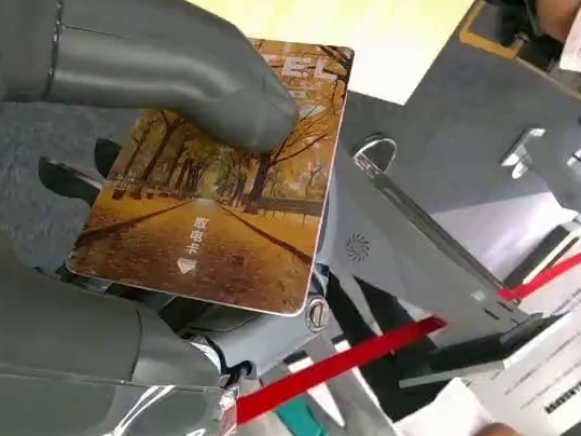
depth of the point at (222,2)
(Unit: metres) Tell me briefly. Roughly 0.35 m from the viewpoint.
How far does the camera sit from the point at (361,424) in metres? Tell me briefly. It's about 2.39 m away.
From the camera's point of view, is the point at (555,181) or the point at (304,5) farther away? Tell me briefly. The point at (555,181) is farther.
Kindly provide the distance between the point at (361,424) and the point at (555,181). (Unit: metres) Tell me briefly. Roughly 2.11 m.
Estimate the distance between the camera and the point at (309,10). (Unit: metres) Tell me briefly. Approximately 0.40 m.
how about the point at (356,426), is it farther than 2 m from the camera
Yes or no? Yes.
Could you estimate how far the point at (382,424) is from the camera in metres? Tell me briefly. Looks like 2.37 m.
How distant is the point at (382,424) from the point at (309,10) in metres? Tell me briefly. roughly 2.36 m
